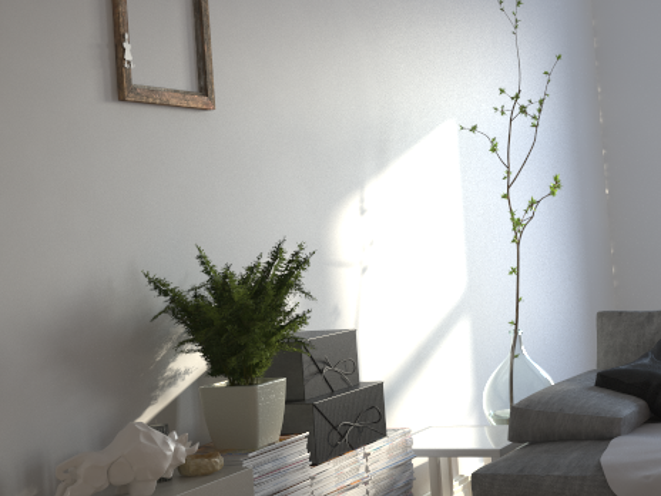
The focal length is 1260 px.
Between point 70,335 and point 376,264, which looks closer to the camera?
point 70,335

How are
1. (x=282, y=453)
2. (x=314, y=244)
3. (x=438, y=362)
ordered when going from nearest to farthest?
1. (x=282, y=453)
2. (x=314, y=244)
3. (x=438, y=362)

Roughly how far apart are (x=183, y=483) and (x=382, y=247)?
5.48 feet

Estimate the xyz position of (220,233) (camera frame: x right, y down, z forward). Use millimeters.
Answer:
(-294, -41, 3419)

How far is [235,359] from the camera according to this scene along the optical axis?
309cm

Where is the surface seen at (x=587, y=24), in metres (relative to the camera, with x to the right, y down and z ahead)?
(1.39, -1.21, 6.73)

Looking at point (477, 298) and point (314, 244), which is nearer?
point (314, 244)

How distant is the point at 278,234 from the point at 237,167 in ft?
0.90

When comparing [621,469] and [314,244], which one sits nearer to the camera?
[621,469]

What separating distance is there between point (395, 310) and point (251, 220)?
37.4 inches

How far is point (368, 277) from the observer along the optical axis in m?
4.19

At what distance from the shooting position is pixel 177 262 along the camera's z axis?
3239 millimetres

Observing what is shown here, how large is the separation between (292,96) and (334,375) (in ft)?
2.86

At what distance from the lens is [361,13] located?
426 cm

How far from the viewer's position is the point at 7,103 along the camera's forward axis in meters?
2.73

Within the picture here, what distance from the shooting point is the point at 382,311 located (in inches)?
168

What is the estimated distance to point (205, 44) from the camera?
11.1 ft

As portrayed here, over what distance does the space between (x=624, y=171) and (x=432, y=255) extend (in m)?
2.48

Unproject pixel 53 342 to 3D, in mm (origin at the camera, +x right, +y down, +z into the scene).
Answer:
(-599, 204, 2817)

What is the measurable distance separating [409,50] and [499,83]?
94 centimetres

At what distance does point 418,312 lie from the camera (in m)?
4.52

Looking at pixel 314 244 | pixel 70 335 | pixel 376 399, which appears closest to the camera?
pixel 70 335

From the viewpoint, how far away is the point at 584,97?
6.58 metres
